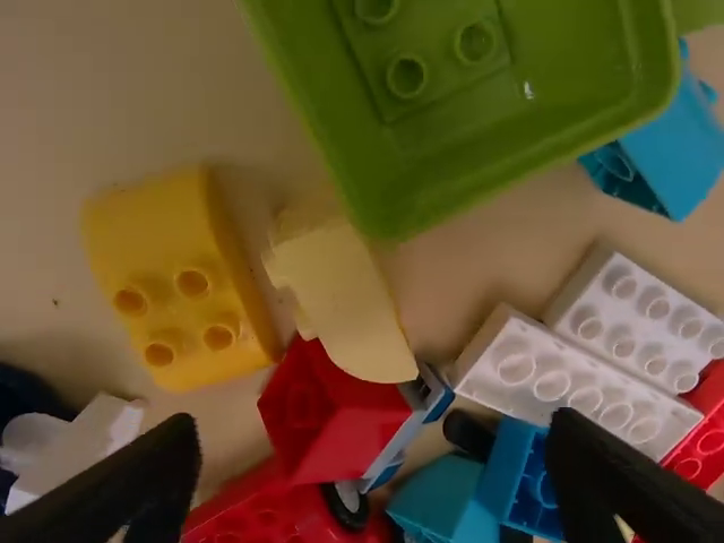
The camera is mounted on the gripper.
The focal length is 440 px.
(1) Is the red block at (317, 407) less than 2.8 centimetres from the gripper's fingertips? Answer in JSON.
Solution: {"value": false}
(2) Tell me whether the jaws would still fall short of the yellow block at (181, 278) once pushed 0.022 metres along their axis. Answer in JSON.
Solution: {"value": true}
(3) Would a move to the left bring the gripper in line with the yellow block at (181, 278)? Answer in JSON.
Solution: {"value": true}
